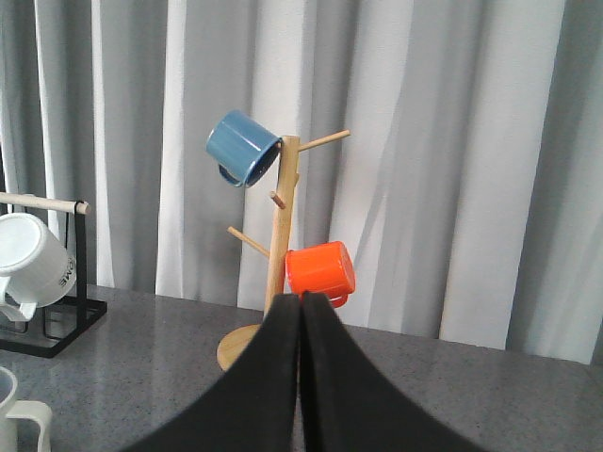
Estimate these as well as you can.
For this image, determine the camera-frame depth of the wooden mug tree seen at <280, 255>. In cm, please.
Somewhere near 57 centimeters.
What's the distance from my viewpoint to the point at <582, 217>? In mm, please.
The point at <582, 217> sits about 625 millimeters away.
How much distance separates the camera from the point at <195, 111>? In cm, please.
That's 68 centimeters.
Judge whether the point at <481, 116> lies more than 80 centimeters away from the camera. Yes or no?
No
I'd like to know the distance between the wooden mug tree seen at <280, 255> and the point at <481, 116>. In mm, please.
The distance is about 325 millimeters.
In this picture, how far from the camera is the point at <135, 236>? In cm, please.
Roughly 77 centimeters.
